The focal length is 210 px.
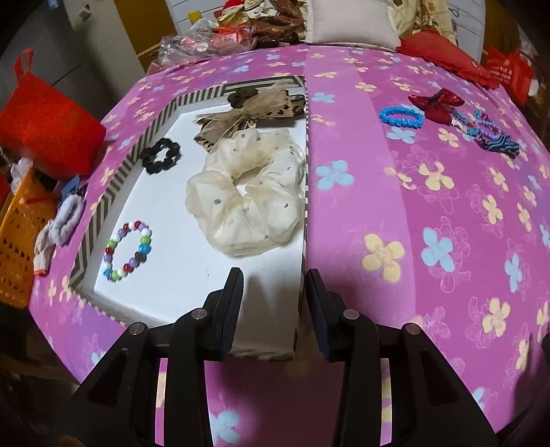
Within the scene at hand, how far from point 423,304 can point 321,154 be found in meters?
0.168

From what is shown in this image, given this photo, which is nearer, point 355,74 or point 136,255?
point 136,255

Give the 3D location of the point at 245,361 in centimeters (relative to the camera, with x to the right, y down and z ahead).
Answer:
(-1.8, 9.4, 12.2)

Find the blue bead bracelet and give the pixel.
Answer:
[401, 117]

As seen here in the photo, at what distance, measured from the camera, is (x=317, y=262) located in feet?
0.496

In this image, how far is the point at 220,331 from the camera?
72 mm

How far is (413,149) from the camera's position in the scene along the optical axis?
0.194m

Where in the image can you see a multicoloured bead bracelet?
(129,251)

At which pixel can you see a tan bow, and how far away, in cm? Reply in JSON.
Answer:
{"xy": [237, 119], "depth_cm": 22.6}

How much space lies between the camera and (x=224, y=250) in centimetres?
15.0

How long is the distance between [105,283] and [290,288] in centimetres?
19.4

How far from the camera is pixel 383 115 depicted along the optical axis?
0.222 m

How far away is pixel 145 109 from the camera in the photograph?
40.0 cm

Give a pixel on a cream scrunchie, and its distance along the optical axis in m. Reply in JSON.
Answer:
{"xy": [246, 196], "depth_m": 0.158}

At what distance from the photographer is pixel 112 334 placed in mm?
142

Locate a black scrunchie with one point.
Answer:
(162, 155)

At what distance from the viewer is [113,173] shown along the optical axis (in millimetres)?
275

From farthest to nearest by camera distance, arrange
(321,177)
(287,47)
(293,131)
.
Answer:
(287,47), (293,131), (321,177)

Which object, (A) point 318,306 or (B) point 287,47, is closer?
(A) point 318,306

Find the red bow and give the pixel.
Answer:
[437, 103]

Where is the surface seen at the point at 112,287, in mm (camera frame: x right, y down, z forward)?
(-163, 64, 164)

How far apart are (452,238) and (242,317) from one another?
0.187m

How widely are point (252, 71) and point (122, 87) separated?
1407 millimetres
